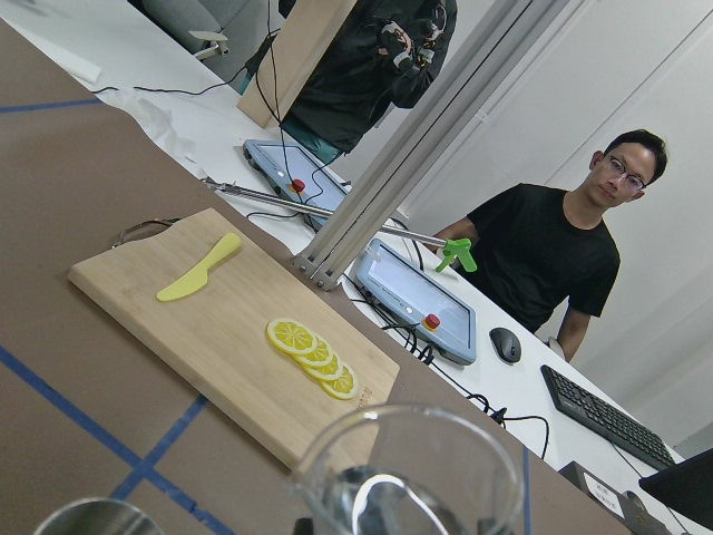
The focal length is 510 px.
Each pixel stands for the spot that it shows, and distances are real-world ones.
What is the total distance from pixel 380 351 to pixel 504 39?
0.401m

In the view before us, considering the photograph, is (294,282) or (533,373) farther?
(533,373)

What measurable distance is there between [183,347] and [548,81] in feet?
7.419

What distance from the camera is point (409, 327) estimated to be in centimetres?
99.3

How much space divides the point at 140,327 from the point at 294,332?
0.172 meters

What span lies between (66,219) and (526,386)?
3.225ft

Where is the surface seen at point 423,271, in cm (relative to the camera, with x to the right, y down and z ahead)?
(16.3, 1.4, 127.4)

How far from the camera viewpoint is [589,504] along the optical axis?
29.76 inches

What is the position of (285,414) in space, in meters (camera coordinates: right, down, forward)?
(-0.070, 0.144, 0.500)

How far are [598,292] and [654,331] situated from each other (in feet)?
3.312

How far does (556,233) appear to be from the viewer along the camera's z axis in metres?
1.733

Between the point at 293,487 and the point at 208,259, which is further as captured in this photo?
the point at 208,259

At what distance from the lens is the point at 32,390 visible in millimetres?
387

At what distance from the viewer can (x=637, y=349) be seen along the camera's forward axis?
8.453 ft

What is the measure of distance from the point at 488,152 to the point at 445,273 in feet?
4.277

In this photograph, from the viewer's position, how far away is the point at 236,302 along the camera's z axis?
57.5 centimetres

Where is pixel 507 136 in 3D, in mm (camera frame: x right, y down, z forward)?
(705, -609, 2427)

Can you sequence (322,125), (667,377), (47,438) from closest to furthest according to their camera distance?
(47,438) < (322,125) < (667,377)

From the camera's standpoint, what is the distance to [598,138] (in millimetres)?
2323

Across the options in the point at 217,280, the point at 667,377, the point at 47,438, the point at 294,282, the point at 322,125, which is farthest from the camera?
the point at 667,377

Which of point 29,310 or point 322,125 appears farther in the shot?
point 322,125

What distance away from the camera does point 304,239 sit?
103.7 centimetres

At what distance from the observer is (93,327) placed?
46.1 centimetres
